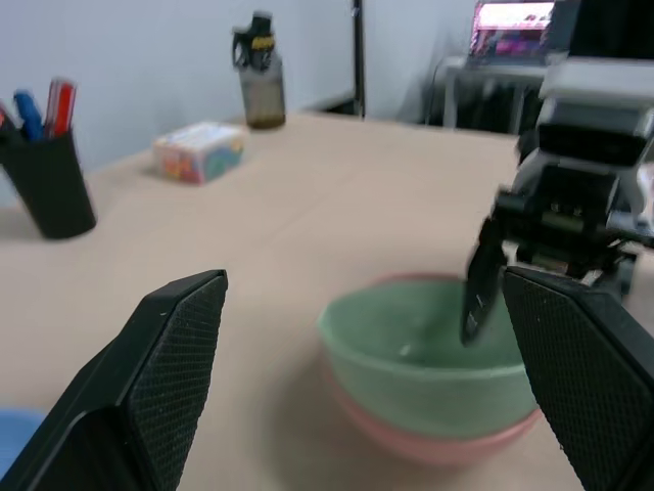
Can you see whether the point at (380, 401) or the point at (82, 243) is farther from the camera?
The point at (82, 243)

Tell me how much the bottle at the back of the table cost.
I can't tell what the bottle cost from a photo.

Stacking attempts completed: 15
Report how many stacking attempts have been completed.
15 attempts

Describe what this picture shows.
A gripper's black jaws frame a green bowl stacked in a pink one on a pale table, with another robot arm reaching into the bowl and a pen cup, a small box and a bottle farther back.

Measure how far the point at (169, 443) and the pink bowl at pixel (429, 446) are from each other. In centimeters, please.
15.2cm

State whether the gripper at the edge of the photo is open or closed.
It's open.

What's the z-distance of the point at (574, 422) from the camera, in centimeters?
7.2cm

